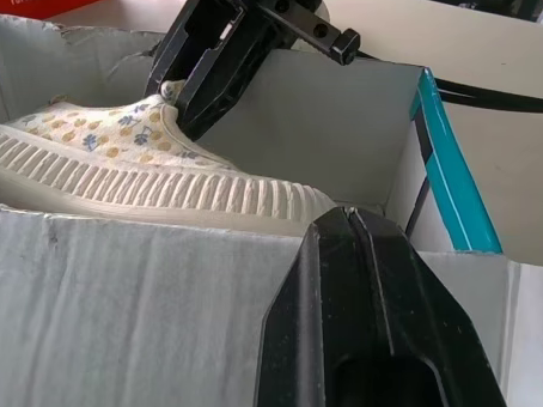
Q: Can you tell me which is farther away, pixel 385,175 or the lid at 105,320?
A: Pixel 385,175
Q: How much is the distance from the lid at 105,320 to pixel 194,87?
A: Around 128 millimetres
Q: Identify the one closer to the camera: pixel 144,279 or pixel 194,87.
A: Pixel 144,279
